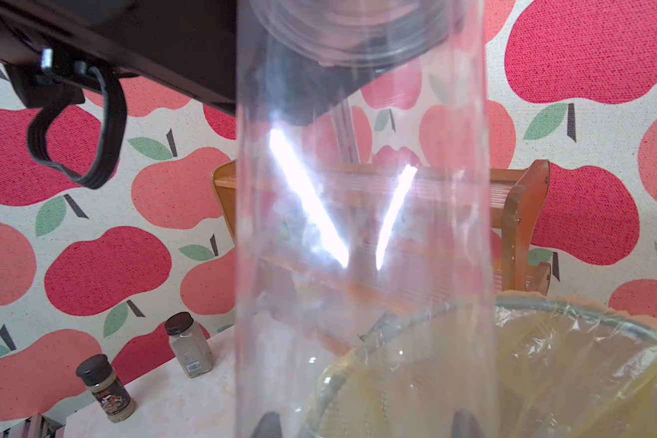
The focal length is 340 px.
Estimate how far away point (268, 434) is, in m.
0.086
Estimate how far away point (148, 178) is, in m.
0.605
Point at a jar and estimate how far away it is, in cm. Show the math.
Location: (95, 371)
Edge pixels: (86, 359), (128, 416)
Apparent size = √((128 − 86)² + (416 − 359)²) = 71 px
Real size ≈ 11.2 cm
Depth = focal length × real size / apparent size = 340 × 11.2 / 71 = 53.6 cm
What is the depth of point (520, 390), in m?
0.221
